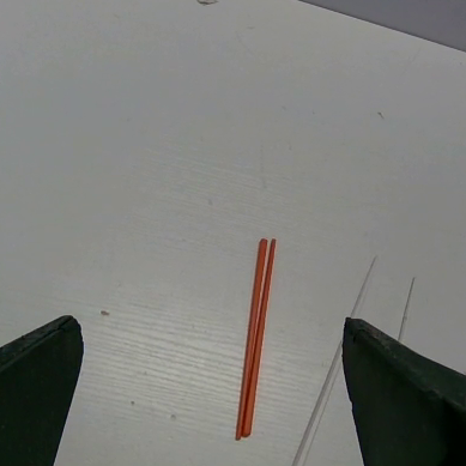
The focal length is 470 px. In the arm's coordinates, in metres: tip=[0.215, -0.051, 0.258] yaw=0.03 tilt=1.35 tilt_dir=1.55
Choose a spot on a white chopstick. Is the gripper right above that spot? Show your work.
White chopstick: at (316, 412)
Where the gripper would land: (147, 434)
Gap right in the image ~ 0.142 m
Gap up in the image ~ 0.023 m
Image right, in the arm's axes = (cos(yaw), sin(yaw)) = (cos(0.03), sin(0.03)) = (1.000, 0.030)
Image up, in the arm's axes = (-sin(yaw), cos(yaw)) = (-0.030, 1.000)
Move = gap right * image right + gap up * image up = 0.142 * (1.000, 0.030) + 0.023 * (-0.030, 1.000) = (0.141, 0.027) m
Goal = tip + move = (0.215, -0.051) + (0.141, 0.027) = (0.356, -0.024) m
Length of the move = sqrt(0.141**2 + 0.027**2) = 0.144 m
Lined up (within 0.02 m)? 0.144 >= 0.02, so no
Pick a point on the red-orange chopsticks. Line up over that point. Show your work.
Red-orange chopsticks: at (256, 336)
Where the gripper would land: (147, 434)
Gap right in the image ~ 0.090 m
Gap up in the image ~ 0.087 m
Image right, in the arm's axes = (cos(yaw), sin(yaw)) = (cos(0.03), sin(0.03)) = (1.000, 0.030)
Image up, in the arm's axes = (-sin(yaw), cos(yaw)) = (-0.030, 1.000)
Move = gap right * image right + gap up * image up = 0.090 * (1.000, 0.030) + 0.087 * (-0.030, 1.000) = (0.087, 0.090) m
Goal = tip + move = (0.215, -0.051) + (0.087, 0.090) = (0.302, 0.039) m
Length of the move = sqrt(0.087**2 + 0.090**2) = 0.125 m
Lined up before the move (within 0.02 m)? 0.125 >= 0.02, so no
